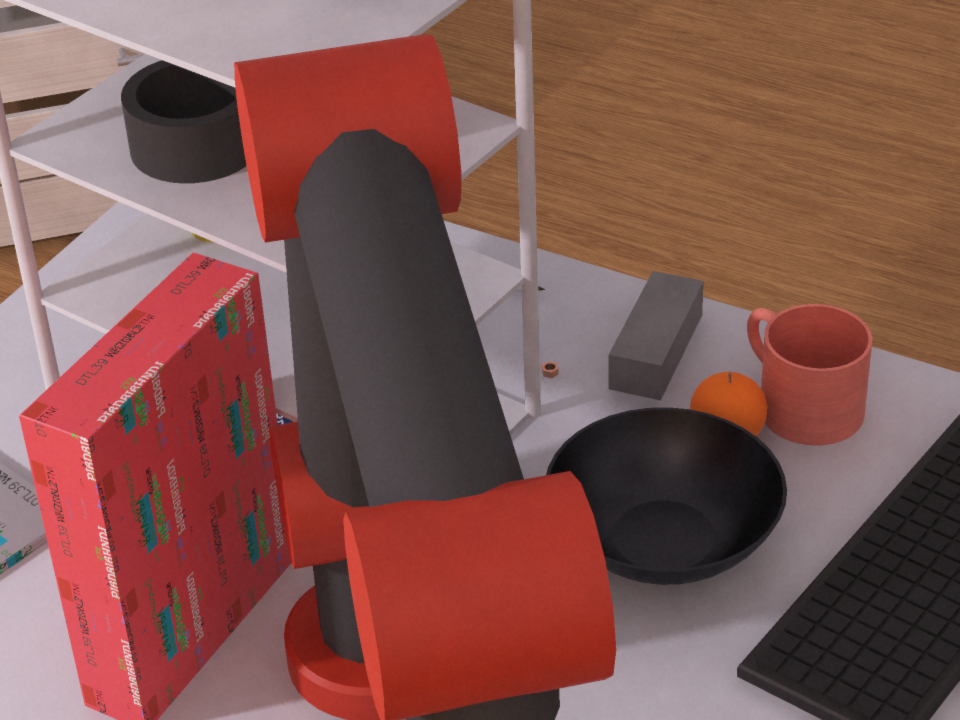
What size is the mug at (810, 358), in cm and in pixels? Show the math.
True size ≈ 11.5 cm
Endpoints: (806, 304), (818, 444)
Apparent size = √((818 − 806)² + (444 − 304)²) = 141 px
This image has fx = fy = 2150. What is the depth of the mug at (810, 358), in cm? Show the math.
Distance from the camera = focal length × true size ÷ apparent size = 2150 × 11.5 ÷ 141 = 175.4 cm
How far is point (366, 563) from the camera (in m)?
0.932
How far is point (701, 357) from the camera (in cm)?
180.9
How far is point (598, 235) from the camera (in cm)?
302.9
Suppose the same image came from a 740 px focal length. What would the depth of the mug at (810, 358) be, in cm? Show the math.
Distance from the camera = focal length × true size ÷ apparent size = 740 × 11.5 ÷ 141 = 60.4 cm
